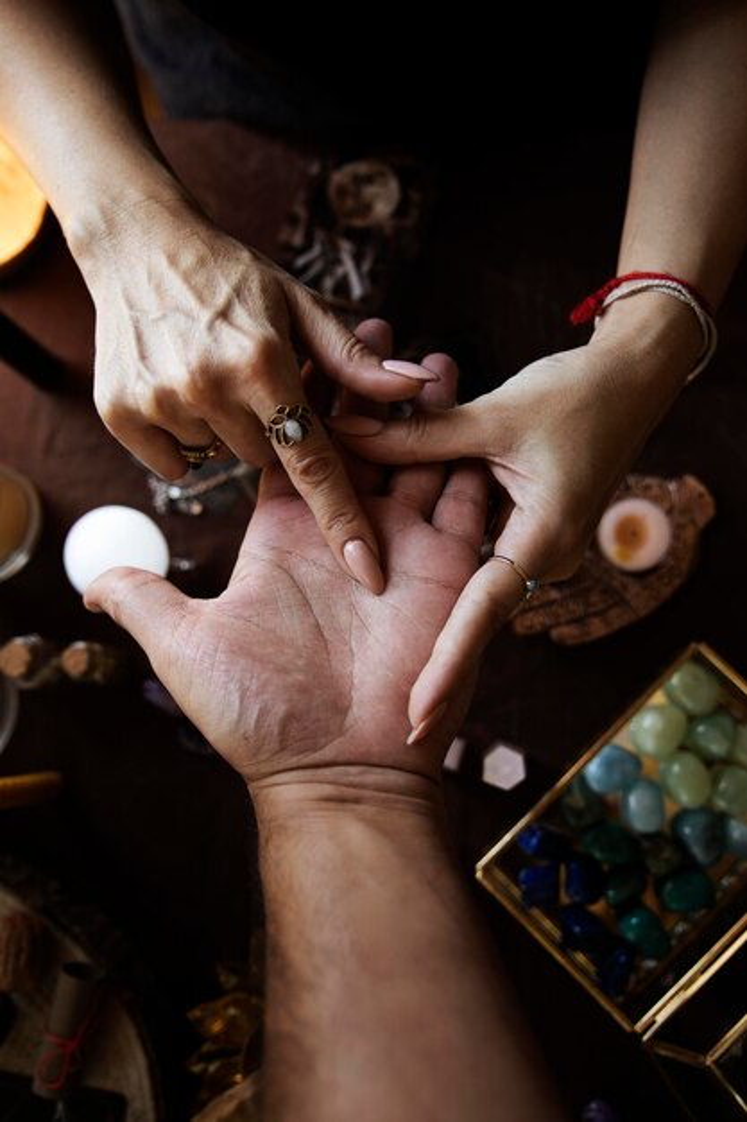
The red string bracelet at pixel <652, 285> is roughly 0.055 m across.
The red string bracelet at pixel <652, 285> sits 0.464 m from the camera.
